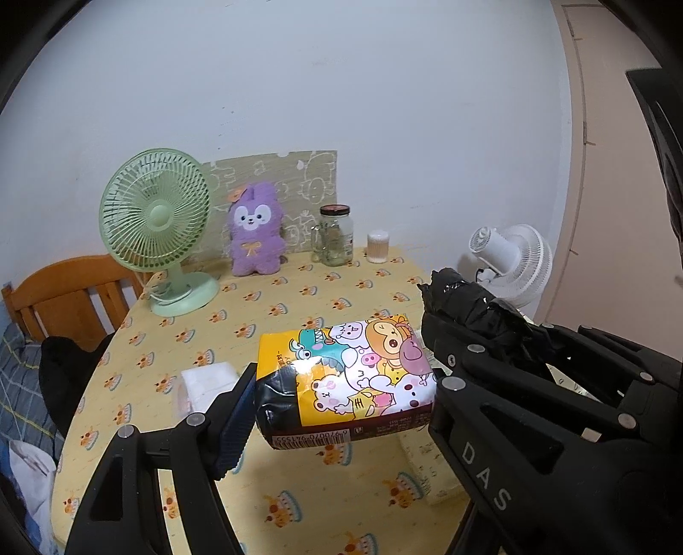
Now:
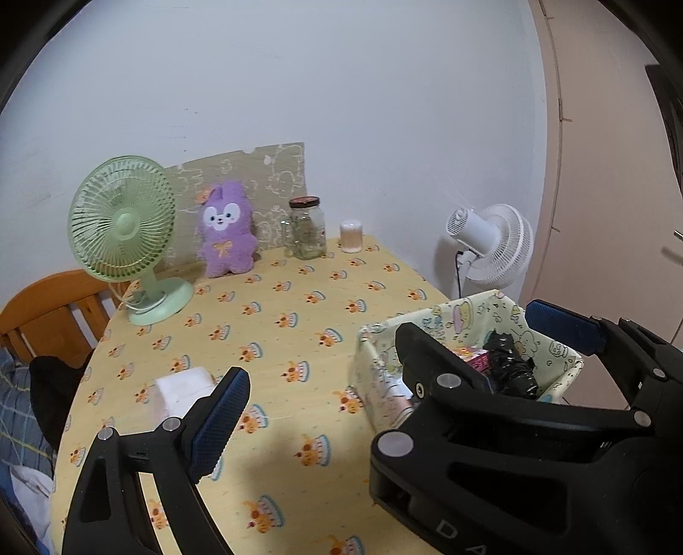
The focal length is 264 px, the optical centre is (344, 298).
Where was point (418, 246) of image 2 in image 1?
[440, 261]
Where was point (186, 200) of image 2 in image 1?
[217, 197]
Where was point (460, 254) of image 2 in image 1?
[480, 272]
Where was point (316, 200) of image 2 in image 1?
[346, 208]
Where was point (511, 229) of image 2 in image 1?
[531, 250]
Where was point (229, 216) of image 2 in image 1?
[259, 217]
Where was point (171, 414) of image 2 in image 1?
[196, 408]
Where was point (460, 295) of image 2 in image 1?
hidden
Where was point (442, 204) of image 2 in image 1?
[466, 221]
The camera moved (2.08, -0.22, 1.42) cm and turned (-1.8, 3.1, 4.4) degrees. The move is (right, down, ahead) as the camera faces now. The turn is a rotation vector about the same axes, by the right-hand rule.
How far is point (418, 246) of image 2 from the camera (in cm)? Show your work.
Match in image 1: (440, 261)
Lens distortion: small
With the camera's turn undone = (440, 261) rotated by (1.8, -3.1, -4.4) degrees = (421, 247)
Parallax in x = 421 - 418 = 3 px, too small to triangulate
Depth by eye ~ 85.4 cm
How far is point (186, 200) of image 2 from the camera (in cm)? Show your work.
Match in image 1: (217, 197)
Lens distortion: too large to triangulate
Depth by eye ~ 54.2 cm
